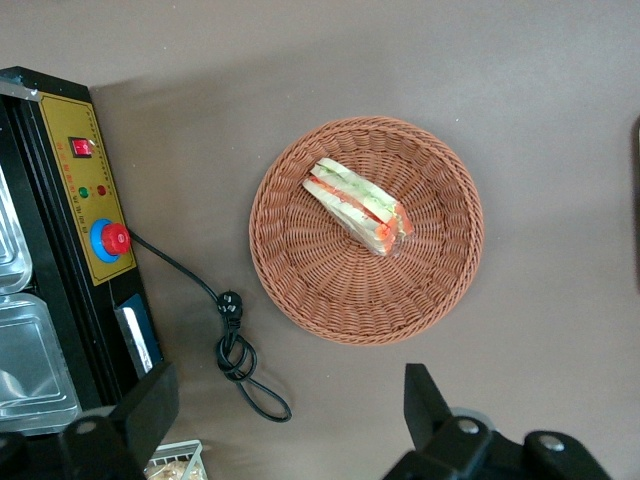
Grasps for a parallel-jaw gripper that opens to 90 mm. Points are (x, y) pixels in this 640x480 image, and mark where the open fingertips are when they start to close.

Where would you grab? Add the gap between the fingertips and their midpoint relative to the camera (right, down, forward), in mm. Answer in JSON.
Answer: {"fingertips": [[210, 327], [256, 328]], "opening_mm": 71, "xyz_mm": [-134, 125, 582]}

